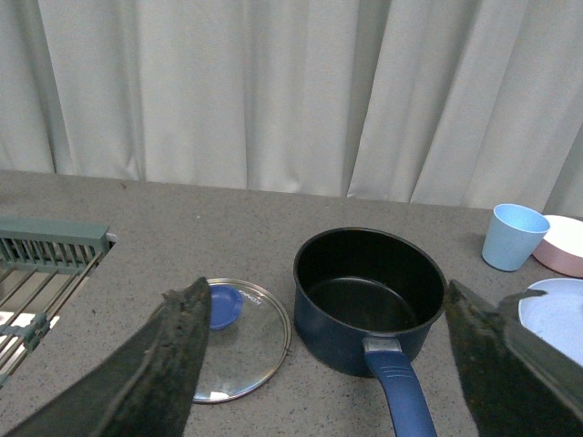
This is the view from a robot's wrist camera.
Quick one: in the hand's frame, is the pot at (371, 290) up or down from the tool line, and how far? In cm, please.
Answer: Shift 25.6 cm down.
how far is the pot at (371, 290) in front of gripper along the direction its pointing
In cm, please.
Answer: Approximately 30.1 cm.
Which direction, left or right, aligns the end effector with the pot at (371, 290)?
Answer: From what I can see, right.
